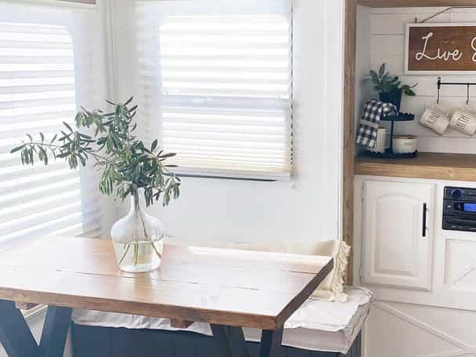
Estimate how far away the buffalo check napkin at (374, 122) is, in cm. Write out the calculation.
Edge pixels: (383, 102), (370, 152)
Physical size ~ 25.6 cm
Apparent size = sqrt((383 - 370)**2 + (152 - 102)**2) = 52 px
Focal length ~ 720 px
Distance = focal length * physical size / apparent size = 720 * 25.6 / 52 = 354.5 cm
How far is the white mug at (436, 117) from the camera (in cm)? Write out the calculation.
Edge pixels: (423, 111), (449, 126)
Physical size ~ 15.0 cm
Apparent size = sqrt((449 - 423)**2 + (126 - 111)**2) = 30 px
Distance = focal length * physical size / apparent size = 720 * 15.0 / 30 = 360.0 cm
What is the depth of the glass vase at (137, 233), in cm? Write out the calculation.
Edge pixels: (132, 194), (151, 272)
Physical size ~ 28.8 cm
Apparent size = sqrt((151 - 132)**2 + (272 - 194)**2) = 80 px
Distance = focal length * physical size / apparent size = 720 * 28.8 / 80 = 259.2 cm
